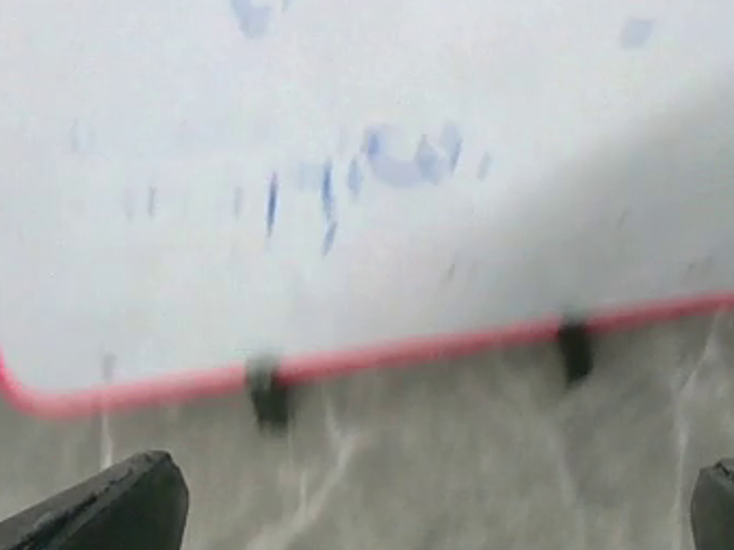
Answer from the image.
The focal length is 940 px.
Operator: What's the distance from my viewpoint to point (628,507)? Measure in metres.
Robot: 0.434 m
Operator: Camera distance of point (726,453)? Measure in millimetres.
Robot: 442 mm
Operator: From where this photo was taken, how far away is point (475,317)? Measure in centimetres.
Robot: 46.4 cm
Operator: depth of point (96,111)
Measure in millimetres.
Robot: 419 mm
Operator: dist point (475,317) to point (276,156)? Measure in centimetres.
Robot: 12.3 cm
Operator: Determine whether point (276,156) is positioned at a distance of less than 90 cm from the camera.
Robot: yes
